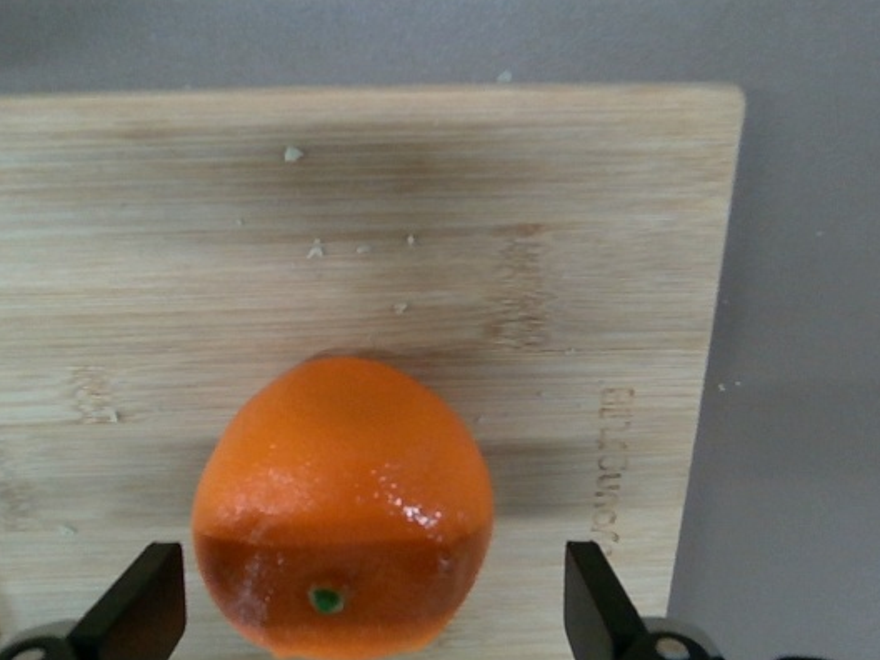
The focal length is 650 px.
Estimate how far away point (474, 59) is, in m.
0.17
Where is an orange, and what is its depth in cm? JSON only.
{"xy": [342, 507], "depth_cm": 13.7}
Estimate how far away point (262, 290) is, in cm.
17.4
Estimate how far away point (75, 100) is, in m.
0.16
